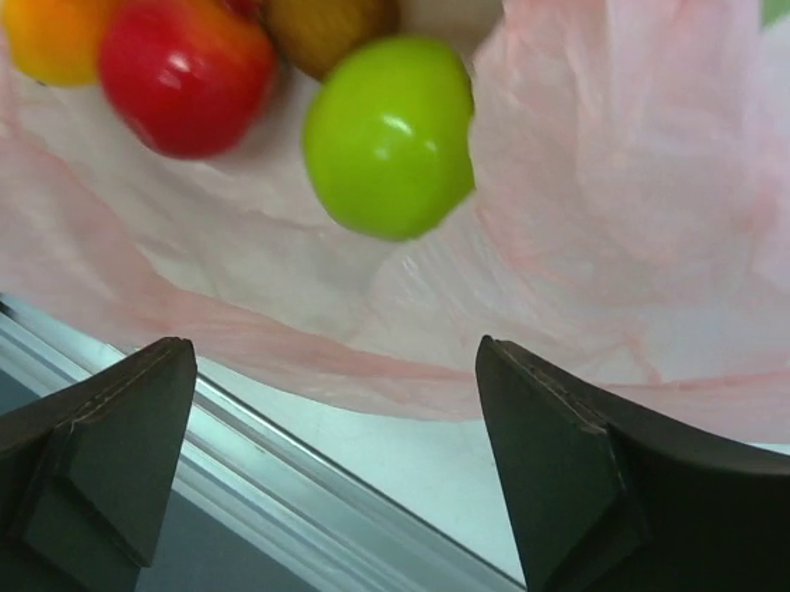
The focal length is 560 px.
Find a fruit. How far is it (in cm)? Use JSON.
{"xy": [388, 134], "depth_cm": 19.3}
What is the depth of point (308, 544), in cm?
35.4
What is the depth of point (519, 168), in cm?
16.2
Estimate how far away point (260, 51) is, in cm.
23.2
